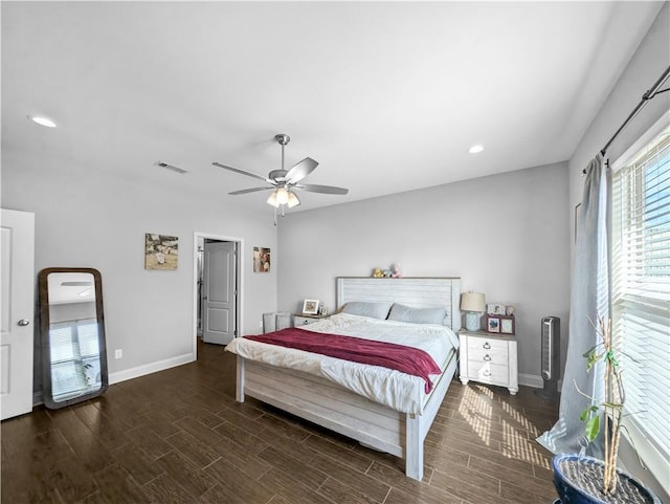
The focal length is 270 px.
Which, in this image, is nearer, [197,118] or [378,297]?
[197,118]

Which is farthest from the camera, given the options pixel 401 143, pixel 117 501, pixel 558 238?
pixel 558 238

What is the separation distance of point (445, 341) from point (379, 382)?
5.07ft

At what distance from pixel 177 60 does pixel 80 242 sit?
9.41 ft

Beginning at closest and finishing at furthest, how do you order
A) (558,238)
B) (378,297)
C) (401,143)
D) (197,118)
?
(197,118)
(401,143)
(558,238)
(378,297)

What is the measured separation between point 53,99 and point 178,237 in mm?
2410

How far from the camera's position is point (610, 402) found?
1.42 m

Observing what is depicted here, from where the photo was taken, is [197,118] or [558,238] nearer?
[197,118]

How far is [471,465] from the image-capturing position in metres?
2.02

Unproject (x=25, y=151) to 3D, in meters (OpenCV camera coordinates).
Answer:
(-3.30, -1.07, 2.92)

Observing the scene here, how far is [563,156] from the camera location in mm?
3193

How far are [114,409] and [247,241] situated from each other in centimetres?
318

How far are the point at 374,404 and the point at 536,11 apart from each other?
2.62 metres

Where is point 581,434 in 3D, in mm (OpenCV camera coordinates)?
(1875, 1385, 2082)

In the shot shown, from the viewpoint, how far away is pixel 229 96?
2.04 meters

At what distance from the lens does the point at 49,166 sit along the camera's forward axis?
3098 millimetres

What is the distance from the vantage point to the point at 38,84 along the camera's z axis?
1907mm

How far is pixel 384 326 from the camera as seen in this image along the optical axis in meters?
3.76

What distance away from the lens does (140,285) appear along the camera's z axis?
3.84 m

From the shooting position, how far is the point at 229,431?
2.46 meters

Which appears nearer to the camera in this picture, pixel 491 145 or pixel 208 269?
pixel 491 145

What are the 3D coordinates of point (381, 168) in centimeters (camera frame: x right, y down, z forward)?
(59, -106, 348)

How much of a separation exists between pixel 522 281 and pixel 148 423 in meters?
4.48
